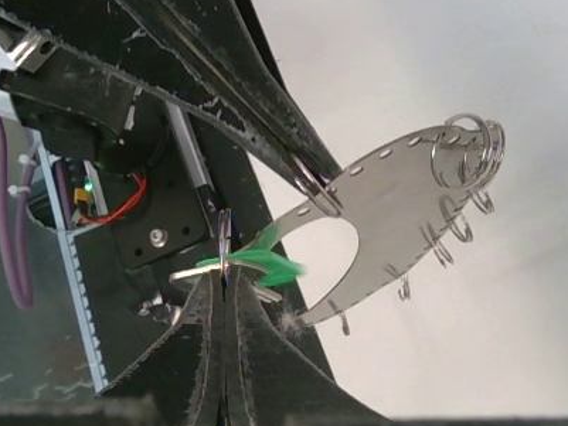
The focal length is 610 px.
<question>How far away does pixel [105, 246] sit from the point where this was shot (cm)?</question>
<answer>46.2 centimetres</answer>
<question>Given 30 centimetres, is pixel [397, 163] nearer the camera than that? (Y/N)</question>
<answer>Y</answer>
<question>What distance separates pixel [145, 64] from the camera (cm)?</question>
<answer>13.4 centimetres</answer>
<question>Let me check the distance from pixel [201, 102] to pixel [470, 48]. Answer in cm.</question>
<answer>35.9 centimetres</answer>
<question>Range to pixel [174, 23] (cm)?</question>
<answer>13.1 centimetres</answer>
